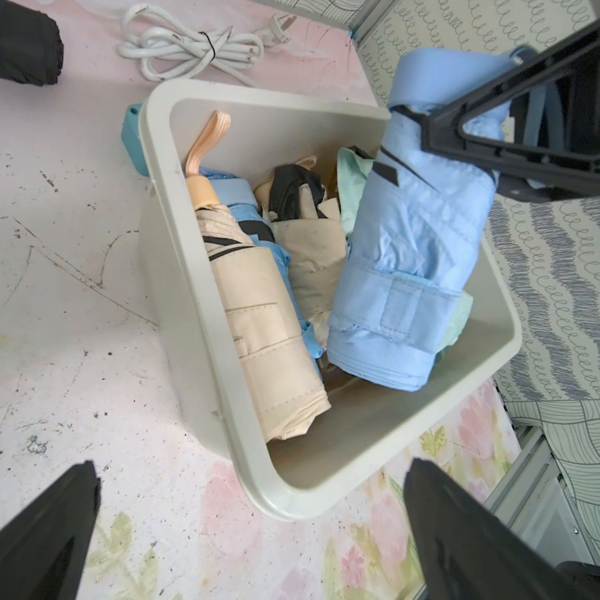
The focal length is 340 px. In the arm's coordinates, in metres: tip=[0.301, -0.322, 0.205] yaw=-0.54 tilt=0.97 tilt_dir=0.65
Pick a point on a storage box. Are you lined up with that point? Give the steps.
Storage box: pixel (194, 290)
Spot straight below the gripper: (128, 461)
Error right in the image ≈ -0.008 m (as if seen from straight overhead; perspective puts the point's pixel right of the landing spot)
Error up in the image ≈ 0.069 m
Image right, in the arm's axes = (cos(yaw), sin(yaw)) = (cos(-0.54), sin(-0.54)) = (0.858, -0.514)
Image up, in the arm's axes = (-sin(yaw), cos(yaw)) = (0.514, 0.858)
Move = error right × image right + error up × image up = -0.008 × (0.858, -0.514) + 0.069 × (0.514, 0.858) = (0.029, 0.063) m
Target = tip + move = (0.301, -0.322) + (0.029, 0.063) = (0.330, -0.259) m
Distance to move = √(0.029² + 0.063²) = 0.069 m
Lined up (within 0.02 m)? 0.069 ≥ 0.02, so no
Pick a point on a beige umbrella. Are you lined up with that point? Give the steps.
Beige umbrella: pixel (257, 311)
Spot straight below the gripper: (128, 461)
Error right in the image ≈ 0.035 m
Error up in the image ≈ 0.074 m
Image right, in the arm's axes = (cos(yaw), sin(yaw)) = (cos(-0.54), sin(-0.54)) = (0.858, -0.514)
Image up, in the arm's axes = (-sin(yaw), cos(yaw)) = (0.514, 0.858)
Move = error right × image right + error up × image up = 0.035 × (0.858, -0.514) + 0.074 × (0.514, 0.858) = (0.068, 0.046) m
Target = tip + move = (0.301, -0.322) + (0.068, 0.046) = (0.369, -0.276) m
Distance to move = √(0.068² + 0.046²) = 0.082 m
Lined up (within 0.02 m)? 0.082 ≥ 0.02, so no
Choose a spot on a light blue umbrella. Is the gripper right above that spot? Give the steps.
Light blue umbrella: pixel (408, 249)
Spot straight below the gripper: (128, 461)
Error right in the image ≈ 0.091 m
Error up in the image ≈ 0.095 m
Image right, in the arm's axes = (cos(yaw), sin(yaw)) = (cos(-0.54), sin(-0.54)) = (0.858, -0.514)
Image up, in the arm's axes = (-sin(yaw), cos(yaw)) = (0.514, 0.858)
Move = error right × image right + error up × image up = 0.091 × (0.858, -0.514) + 0.095 × (0.514, 0.858) = (0.127, 0.035) m
Target = tip + move = (0.301, -0.322) + (0.127, 0.035) = (0.428, -0.287) m
Distance to move = √(0.127² + 0.035²) = 0.132 m
Lined up (within 0.02 m)? 0.132 ≥ 0.02, so no
